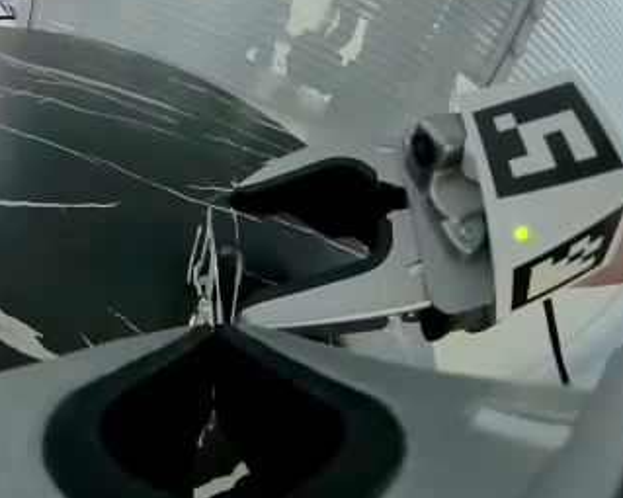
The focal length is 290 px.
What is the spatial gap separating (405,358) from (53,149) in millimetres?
341

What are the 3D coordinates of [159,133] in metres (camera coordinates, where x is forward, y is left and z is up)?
(0.271, 0.161, 0.123)

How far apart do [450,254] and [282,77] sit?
56.5cm

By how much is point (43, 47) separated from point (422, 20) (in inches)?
27.81

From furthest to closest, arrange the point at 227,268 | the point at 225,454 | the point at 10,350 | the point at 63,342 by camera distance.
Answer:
the point at 227,268
the point at 225,454
the point at 63,342
the point at 10,350

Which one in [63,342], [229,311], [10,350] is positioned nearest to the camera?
[10,350]

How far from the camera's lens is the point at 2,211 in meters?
0.114

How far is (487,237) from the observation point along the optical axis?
0.427 ft

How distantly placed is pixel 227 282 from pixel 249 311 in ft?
0.282

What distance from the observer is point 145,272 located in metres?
0.162

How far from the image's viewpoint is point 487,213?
0.400ft

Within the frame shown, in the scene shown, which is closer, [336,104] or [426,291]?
[426,291]

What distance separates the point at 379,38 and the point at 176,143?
494mm

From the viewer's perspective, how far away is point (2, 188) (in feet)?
0.397

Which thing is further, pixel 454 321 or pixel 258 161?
pixel 258 161

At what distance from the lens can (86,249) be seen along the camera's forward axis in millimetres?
144

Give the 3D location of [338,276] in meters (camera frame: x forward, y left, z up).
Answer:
(0.132, -0.012, -0.012)

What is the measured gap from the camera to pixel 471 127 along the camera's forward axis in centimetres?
12.9

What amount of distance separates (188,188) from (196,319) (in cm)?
12.9

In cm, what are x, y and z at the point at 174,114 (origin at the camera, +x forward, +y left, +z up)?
(32.0, 16.9, 17.2)

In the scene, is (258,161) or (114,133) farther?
(258,161)

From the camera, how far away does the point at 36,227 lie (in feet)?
0.415

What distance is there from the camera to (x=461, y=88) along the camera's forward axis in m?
0.592
